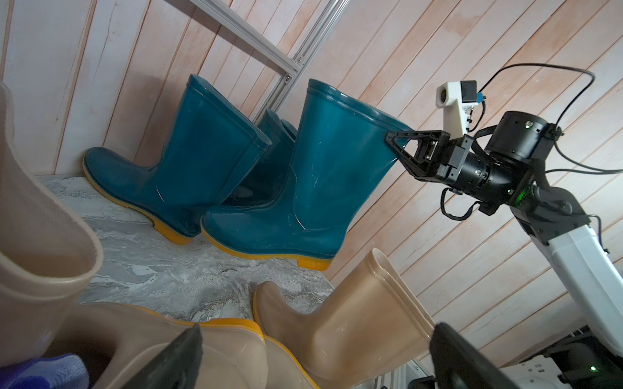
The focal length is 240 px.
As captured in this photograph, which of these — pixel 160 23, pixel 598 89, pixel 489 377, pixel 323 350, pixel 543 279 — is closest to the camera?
pixel 489 377

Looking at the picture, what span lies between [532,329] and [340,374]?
62.4cm

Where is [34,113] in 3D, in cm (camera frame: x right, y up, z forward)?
(-41.0, 11.3, 37.0)

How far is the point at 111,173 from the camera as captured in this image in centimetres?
45.1

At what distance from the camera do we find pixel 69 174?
449mm

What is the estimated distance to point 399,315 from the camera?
1.170ft

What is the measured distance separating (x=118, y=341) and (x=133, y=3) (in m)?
0.435

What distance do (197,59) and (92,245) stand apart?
0.485m

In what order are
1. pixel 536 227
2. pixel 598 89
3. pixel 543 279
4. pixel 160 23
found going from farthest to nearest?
pixel 543 279
pixel 598 89
pixel 160 23
pixel 536 227

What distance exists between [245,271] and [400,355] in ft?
1.130

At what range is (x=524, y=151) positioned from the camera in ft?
1.107

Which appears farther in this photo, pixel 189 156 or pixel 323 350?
pixel 189 156

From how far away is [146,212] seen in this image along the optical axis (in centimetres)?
45.5

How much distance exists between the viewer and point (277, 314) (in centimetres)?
46.2

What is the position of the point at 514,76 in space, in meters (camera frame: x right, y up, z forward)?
(0.499, 0.271, 0.590)

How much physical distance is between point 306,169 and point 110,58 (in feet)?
1.167

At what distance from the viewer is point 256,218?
0.421 metres

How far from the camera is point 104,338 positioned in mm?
213

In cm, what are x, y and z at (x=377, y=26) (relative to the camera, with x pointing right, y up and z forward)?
(18.3, 43.5, 67.3)

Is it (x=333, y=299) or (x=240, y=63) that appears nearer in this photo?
(x=333, y=299)

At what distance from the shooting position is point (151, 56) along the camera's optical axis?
0.444 m

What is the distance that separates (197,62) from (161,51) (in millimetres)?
75

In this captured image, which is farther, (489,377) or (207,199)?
(207,199)
